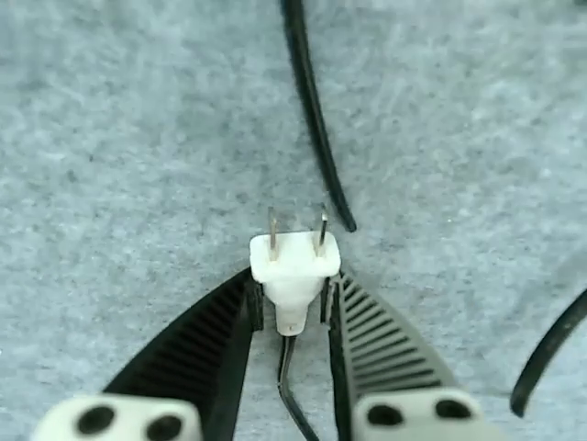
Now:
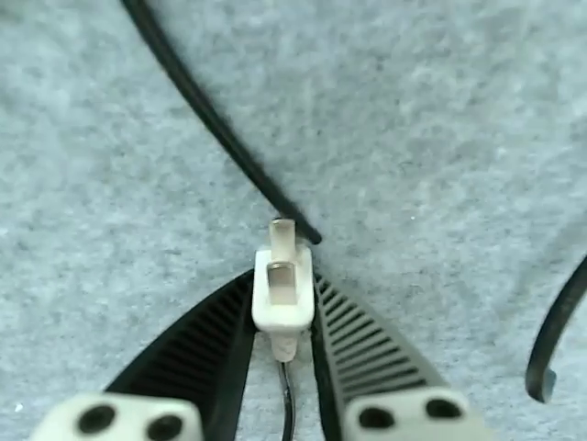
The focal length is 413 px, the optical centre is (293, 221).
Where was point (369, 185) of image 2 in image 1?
[422, 180]
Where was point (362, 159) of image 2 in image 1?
[424, 155]
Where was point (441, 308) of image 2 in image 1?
[445, 314]
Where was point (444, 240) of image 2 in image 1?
[469, 247]
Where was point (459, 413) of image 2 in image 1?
on the gripper
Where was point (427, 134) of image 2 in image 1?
[488, 143]
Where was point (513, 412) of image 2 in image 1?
hidden
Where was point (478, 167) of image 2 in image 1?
[521, 183]
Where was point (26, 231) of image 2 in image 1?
out of view
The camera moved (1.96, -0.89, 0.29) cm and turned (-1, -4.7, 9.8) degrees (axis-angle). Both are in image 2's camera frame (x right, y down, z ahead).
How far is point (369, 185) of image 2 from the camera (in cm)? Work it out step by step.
In image 1: (422, 180)
Lens distortion: small
Without the rotation = (422, 180) rotated by (1, 4.7, -9.8) degrees = (451, 146)
Shift in x = 451 - 369 = 82 px
Pixels from centre = 451 - 293 = 158 px
Depth = (focal length · move right - pixels from centre · move ahead) / shift = (413 · 1.96 - 158 · 0.29) / 82 = (809.48 - 45.82) / 82 = 763.66 / 82 = 9.3 cm
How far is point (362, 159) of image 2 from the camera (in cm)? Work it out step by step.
In image 1: (424, 155)
Lens distortion: small
Without the rotation = (424, 155) rotated by (1, 4.7, -9.8) degrees = (448, 121)
Shift in x = 448 - 362 = 86 px
Pixels from centre = 448 - 293 = 155 px
Depth = (focal length · move right - pixels from centre · move ahead) / shift = (413 · 1.96 - 155 · 0.29) / 86 = (809.48 - 44.95) / 86 = 764.53 / 86 = 8.9 cm
